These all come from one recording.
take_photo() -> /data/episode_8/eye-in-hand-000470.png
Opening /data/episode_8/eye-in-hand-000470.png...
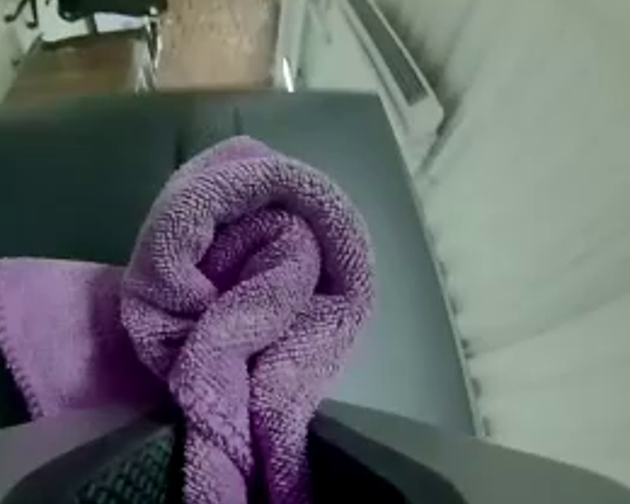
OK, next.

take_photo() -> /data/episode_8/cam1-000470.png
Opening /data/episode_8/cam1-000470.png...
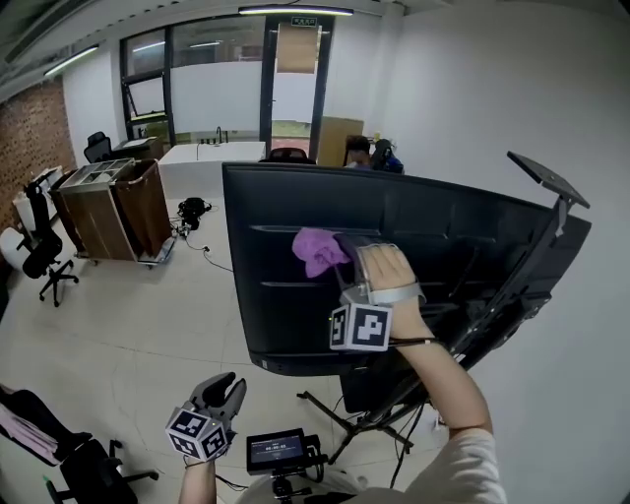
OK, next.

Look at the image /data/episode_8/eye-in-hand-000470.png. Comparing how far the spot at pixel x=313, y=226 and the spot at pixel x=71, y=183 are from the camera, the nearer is the spot at pixel x=313, y=226.
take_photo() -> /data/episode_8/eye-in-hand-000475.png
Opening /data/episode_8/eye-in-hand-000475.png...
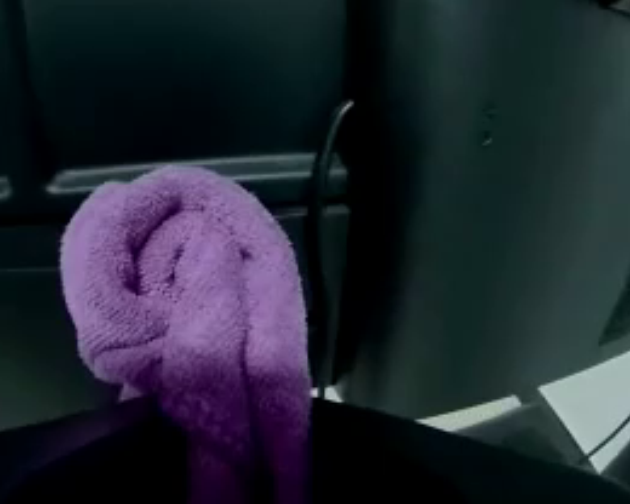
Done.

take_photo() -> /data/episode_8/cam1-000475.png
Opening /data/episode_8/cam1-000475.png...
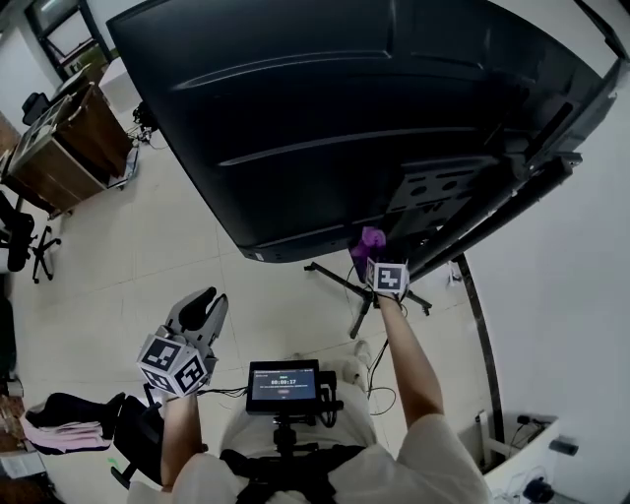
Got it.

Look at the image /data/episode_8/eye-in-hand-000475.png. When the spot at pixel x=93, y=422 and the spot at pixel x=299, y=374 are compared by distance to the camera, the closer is the spot at pixel x=93, y=422.
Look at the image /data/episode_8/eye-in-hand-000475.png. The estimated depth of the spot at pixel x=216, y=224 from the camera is 9 centimetres.
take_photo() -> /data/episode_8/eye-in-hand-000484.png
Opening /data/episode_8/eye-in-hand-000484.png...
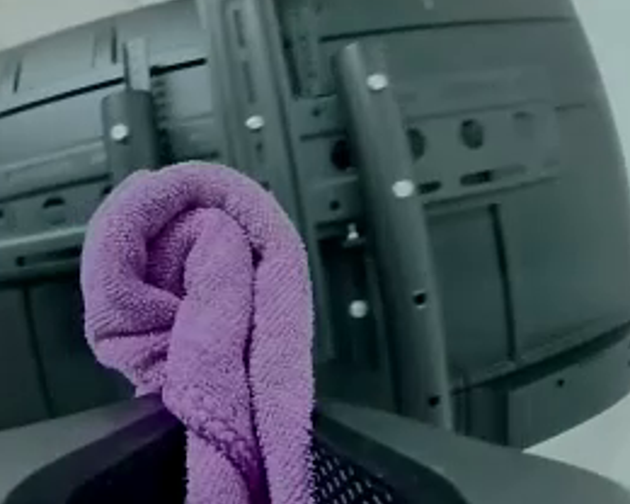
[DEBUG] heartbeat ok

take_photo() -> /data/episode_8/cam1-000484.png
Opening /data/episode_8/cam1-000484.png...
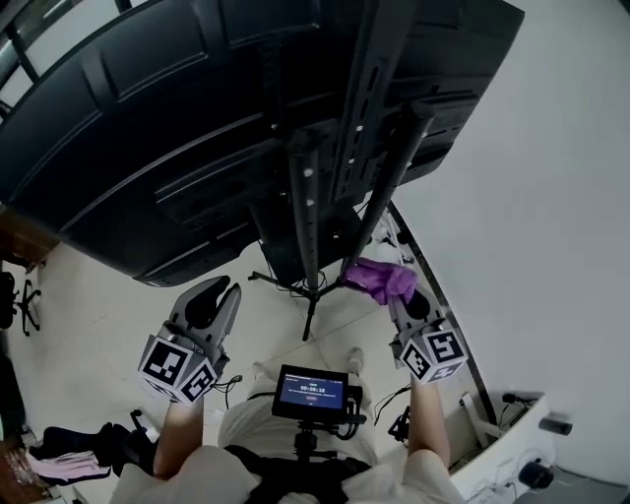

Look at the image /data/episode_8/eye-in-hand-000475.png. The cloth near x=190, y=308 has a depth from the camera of 8 centimetres.
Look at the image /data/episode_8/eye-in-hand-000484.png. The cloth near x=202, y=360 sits 9 centimetres from the camera.
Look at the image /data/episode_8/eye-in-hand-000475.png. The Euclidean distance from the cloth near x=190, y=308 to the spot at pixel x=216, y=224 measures 2 centimetres.
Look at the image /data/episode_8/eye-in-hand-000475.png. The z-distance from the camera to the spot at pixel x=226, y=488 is 9 centimetres.
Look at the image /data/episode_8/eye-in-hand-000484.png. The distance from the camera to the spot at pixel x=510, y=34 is 44 centimetres.
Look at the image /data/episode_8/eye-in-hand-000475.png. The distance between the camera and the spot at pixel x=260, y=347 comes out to 9 centimetres.
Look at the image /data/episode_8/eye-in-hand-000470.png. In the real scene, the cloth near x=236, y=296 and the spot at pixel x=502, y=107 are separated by 244 centimetres, point to point.
